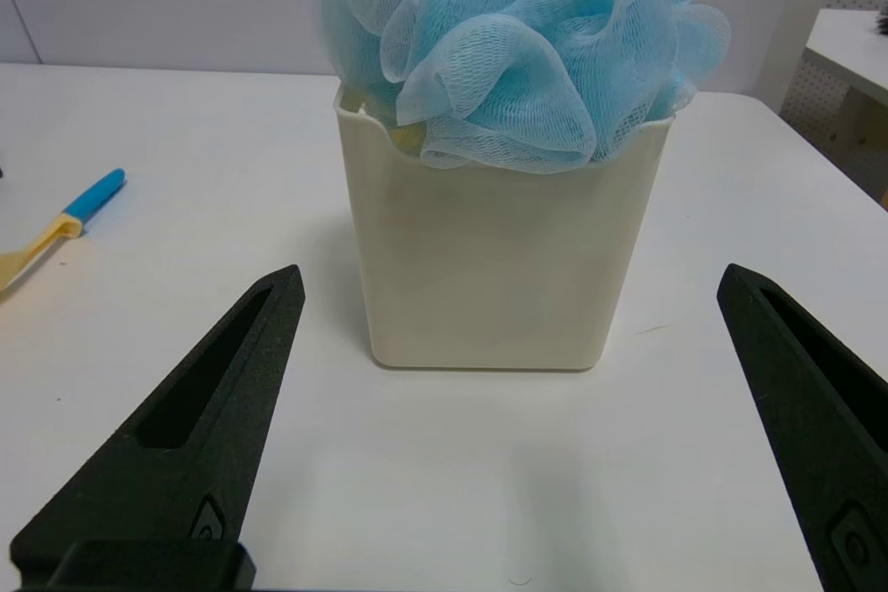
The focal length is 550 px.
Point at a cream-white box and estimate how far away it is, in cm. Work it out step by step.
Location: (501, 259)
Edge pixels: (355, 224), (631, 253)
Apparent size = sqrt((631 - 355)^2 + (253 - 224)^2) = 278 px
Actual size: about 10.7 cm
Distance = focal length * actual size / apparent size = 550 * 10.7 / 278 = 21.2 cm
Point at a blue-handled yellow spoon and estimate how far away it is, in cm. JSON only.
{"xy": [13, 251], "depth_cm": 33.0}
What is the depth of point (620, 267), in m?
0.217
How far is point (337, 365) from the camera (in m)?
0.260
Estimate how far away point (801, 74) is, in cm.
87.2
